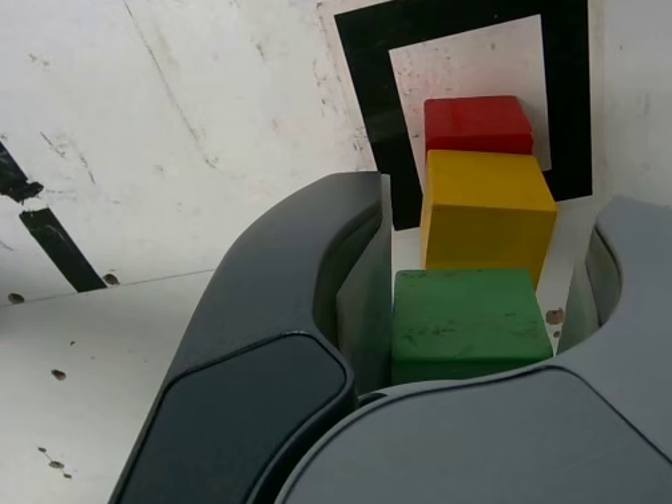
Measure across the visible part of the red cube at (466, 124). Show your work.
True span ~ 4.1 cm
Edges: (424, 124), (531, 124)
Span in pixels = 531 - 424 = 107 px
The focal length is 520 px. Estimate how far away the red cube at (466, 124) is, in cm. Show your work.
Depth = focal length * true span / span in pixels = 520 * 4.1 / 107 = 19.9 cm
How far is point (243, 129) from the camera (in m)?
0.24
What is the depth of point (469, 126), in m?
0.20
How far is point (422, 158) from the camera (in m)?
0.24
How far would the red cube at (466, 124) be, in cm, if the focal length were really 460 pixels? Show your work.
Depth = focal length * true span / span in pixels = 460 * 4.1 / 107 = 17.6 cm
